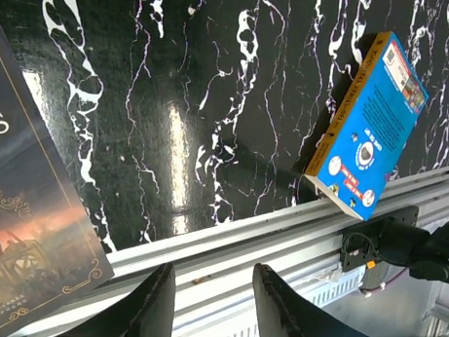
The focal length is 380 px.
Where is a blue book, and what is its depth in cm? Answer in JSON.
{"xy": [352, 165], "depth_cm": 46.9}
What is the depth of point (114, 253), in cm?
33.2
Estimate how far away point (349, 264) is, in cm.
56.0
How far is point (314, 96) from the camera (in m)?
0.42
